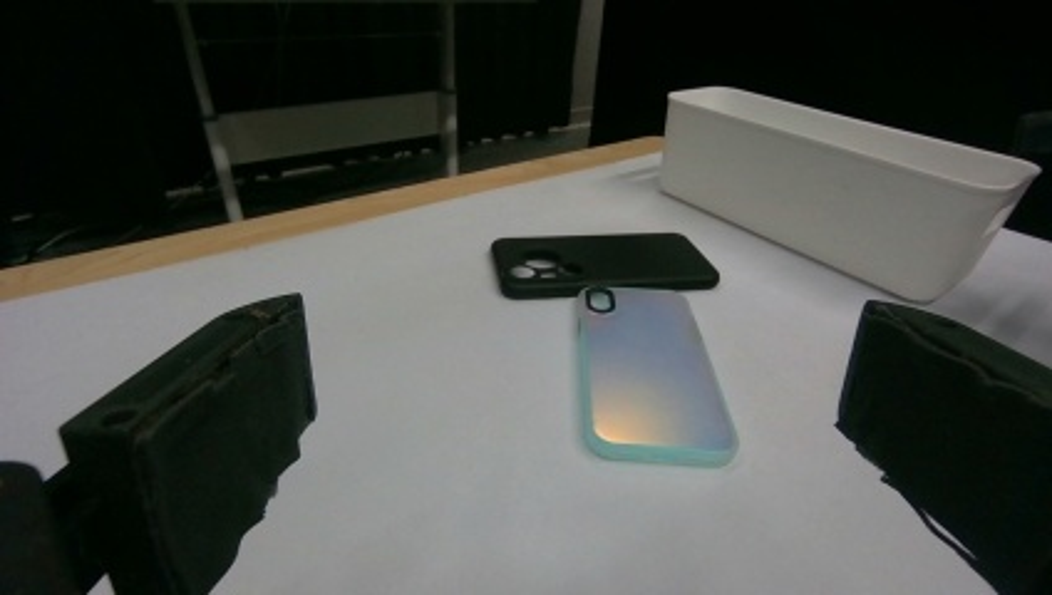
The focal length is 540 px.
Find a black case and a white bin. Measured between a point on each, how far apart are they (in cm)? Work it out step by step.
Black case: pixel (601, 264), depth ≈ 40.0 cm
White bin: pixel (847, 187), depth ≈ 39.8 cm
Difference across the image ≈ 19.2 cm
Depth difference = 40.0 − 39.8 = 0.2 cm
Straight-line distance = √(difference across the image² + depth difference²) = √(19.2² + 0.2²) = 19.2 cm
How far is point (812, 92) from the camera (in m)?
1.038
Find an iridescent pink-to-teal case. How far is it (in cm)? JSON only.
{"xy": [651, 373], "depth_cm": 29.9}
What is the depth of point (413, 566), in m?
0.209
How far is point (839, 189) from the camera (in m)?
0.403
